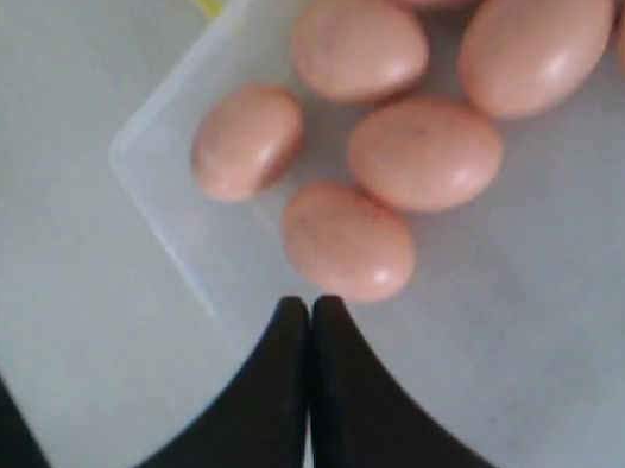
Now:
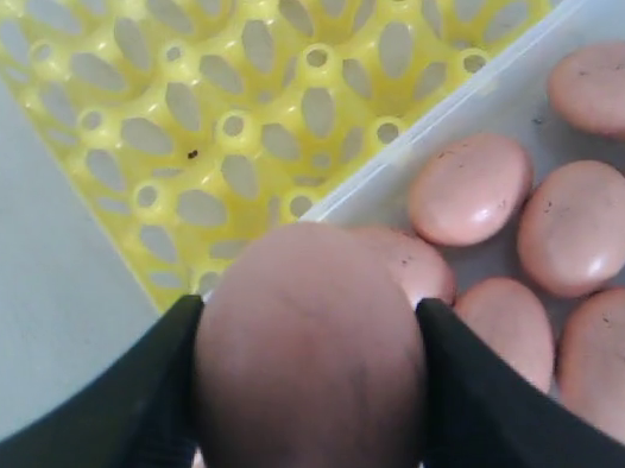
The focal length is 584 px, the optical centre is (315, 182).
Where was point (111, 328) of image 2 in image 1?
[177, 62]
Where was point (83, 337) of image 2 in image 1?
[156, 74]
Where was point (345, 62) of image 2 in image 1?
out of view
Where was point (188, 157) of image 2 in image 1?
out of view
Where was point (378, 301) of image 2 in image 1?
moved
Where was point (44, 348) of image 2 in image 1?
[125, 87]
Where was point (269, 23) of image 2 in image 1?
out of view
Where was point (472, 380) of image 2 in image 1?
on the gripper
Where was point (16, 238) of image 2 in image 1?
out of view
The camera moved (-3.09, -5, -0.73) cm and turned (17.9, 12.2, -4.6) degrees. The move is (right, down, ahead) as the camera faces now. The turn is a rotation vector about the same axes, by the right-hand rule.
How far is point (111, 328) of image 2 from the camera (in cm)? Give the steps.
Same point in image 1: (177, 62)
Lens distortion: small
Without the rotation = (177, 62) rotated by (-17.9, -12.2, 4.6) degrees = (43, 228)
Parallax in y = 228 - 328 = -100 px
Pixels from centre = 228 - 182 = 46 px
Depth = (focal length * move down - pixels from centre * move ahead) / parallax = (584 * (-5) - 46 * (-0.73)) / (-100) = (-2920 - (-33.58)) / (-100) = -2886.42 / (-100) = 28.9 cm
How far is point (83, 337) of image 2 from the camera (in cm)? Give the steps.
Same point in image 1: (156, 74)
Lens distortion: small
Without the rotation = (156, 74) rotated by (-17.9, -12.2, 4.6) degrees = (17, 239)
Parallax in y = 239 - 337 = -98 px
Pixels from centre = 239 - 182 = 57 px
Depth = (focal length * move down - pixels from centre * move ahead) / parallax = (584 * (-5) - 57 * (-0.73)) / (-98) = (-2920 - (-41.61)) / (-98) = -2878.39 / (-98) = 29.4 cm
